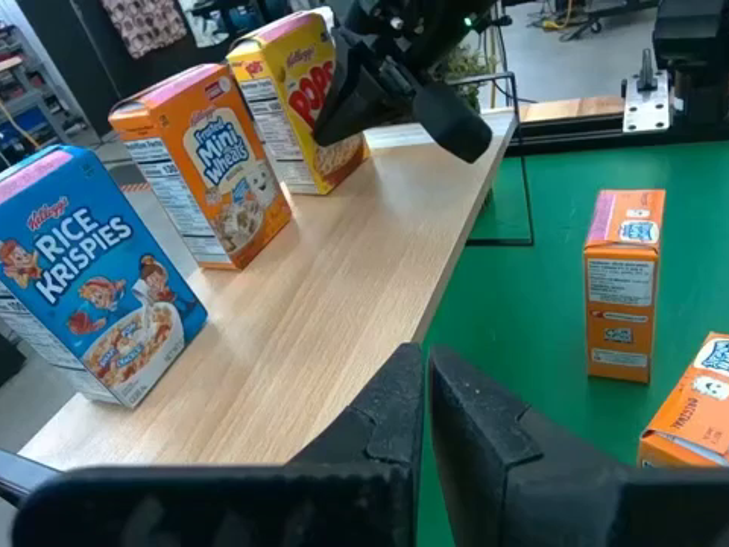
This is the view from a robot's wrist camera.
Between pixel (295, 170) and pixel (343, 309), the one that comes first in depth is pixel (343, 309).
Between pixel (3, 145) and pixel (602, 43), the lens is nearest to pixel (3, 145).
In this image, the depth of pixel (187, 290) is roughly 30.2 centimeters.
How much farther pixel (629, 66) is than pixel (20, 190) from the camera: 270.8 centimeters.
